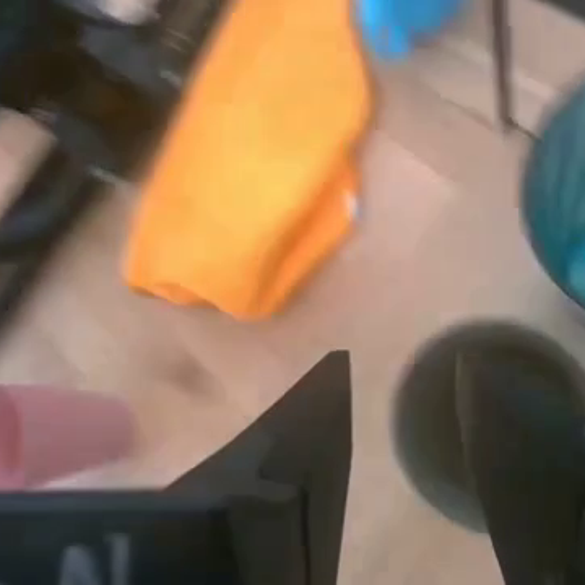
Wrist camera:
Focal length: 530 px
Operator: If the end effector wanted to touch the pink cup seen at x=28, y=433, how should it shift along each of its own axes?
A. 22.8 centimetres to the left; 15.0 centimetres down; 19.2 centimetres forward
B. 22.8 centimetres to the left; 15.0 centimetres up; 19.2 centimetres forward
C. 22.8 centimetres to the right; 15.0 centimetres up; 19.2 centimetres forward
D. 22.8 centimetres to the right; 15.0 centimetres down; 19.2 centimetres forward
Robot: A
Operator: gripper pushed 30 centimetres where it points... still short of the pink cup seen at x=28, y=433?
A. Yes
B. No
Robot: B
